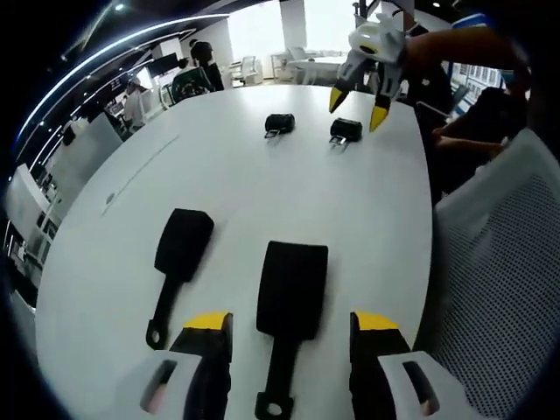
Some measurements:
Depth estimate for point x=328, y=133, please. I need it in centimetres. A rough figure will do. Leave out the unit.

29

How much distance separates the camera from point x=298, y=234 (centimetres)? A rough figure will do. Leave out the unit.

18

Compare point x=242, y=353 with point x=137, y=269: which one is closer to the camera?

point x=242, y=353

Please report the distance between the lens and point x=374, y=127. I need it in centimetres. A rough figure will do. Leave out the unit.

24

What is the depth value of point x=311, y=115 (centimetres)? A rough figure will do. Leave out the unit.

34

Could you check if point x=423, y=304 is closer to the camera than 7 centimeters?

nope

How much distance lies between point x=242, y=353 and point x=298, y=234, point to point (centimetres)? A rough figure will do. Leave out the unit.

12

